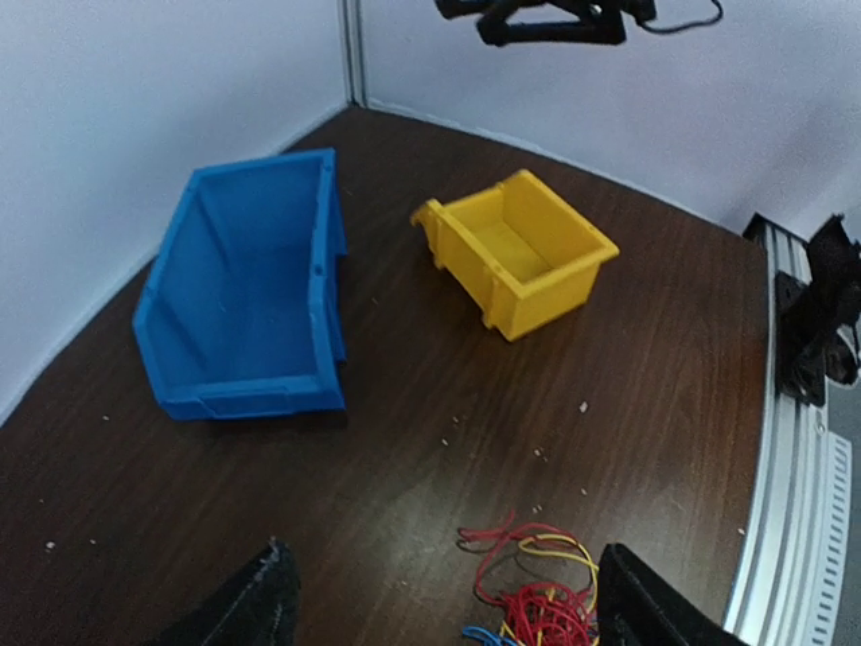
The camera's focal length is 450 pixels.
Query: So which is further, the blue bin @ (237, 326) or the yellow bin @ (525, 255)?
Result: I'd go with the yellow bin.
Query: Is the yellow bin @ (525, 255)'s width bigger than 6 cm?
Result: yes
